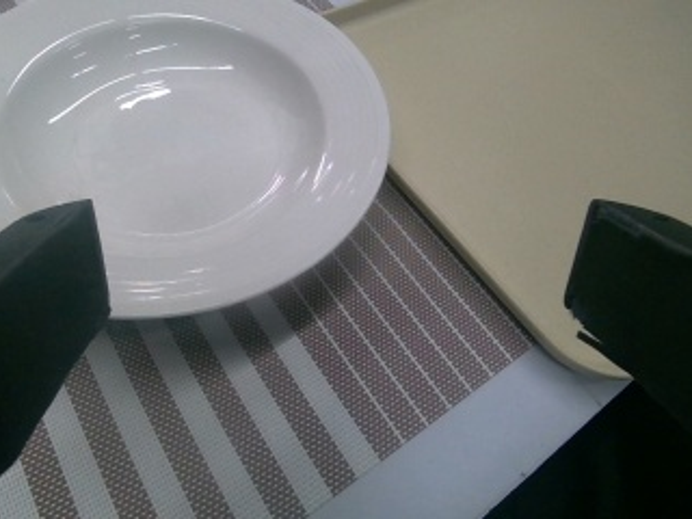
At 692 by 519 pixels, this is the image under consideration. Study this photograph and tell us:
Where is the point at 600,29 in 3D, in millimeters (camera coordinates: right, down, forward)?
(180, -165, 349)

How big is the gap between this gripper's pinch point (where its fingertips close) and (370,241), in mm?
126

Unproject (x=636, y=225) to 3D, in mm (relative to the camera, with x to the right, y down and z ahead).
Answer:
(47, -5, 80)

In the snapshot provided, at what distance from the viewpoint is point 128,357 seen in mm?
185

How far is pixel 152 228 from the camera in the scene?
0.212 metres

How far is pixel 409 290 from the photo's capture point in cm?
22.3

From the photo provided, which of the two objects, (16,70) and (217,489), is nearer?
(217,489)

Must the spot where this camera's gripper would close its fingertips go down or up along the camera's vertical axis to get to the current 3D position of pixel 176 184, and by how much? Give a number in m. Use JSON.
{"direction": "up", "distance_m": 0.032}

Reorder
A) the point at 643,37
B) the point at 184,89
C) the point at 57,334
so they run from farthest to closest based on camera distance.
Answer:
the point at 643,37
the point at 184,89
the point at 57,334

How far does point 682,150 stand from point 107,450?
34.7 cm

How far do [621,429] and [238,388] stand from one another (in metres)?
0.161

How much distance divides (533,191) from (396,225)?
0.266ft

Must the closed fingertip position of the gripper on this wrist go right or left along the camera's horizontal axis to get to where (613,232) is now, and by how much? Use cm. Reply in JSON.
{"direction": "right", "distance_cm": 4.9}

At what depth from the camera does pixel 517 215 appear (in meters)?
0.253

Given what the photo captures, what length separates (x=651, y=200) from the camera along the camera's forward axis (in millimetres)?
273

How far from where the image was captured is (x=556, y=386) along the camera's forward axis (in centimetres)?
21.1

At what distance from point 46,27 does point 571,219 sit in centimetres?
29.2

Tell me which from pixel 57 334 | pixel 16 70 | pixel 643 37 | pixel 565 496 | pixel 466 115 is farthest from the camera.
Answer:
pixel 643 37

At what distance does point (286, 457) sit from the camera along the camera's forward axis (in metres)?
0.177

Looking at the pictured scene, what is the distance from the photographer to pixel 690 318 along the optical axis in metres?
0.073

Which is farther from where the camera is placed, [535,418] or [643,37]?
[643,37]

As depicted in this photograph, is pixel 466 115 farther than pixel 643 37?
No

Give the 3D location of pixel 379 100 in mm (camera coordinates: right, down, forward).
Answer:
(16, -80, 237)

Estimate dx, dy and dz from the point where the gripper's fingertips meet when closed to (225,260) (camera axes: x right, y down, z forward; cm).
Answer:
(-4.4, 0.5, 7.8)

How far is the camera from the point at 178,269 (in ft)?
0.593

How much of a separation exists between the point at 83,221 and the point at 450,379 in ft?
0.544

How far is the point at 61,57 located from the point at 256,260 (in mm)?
159
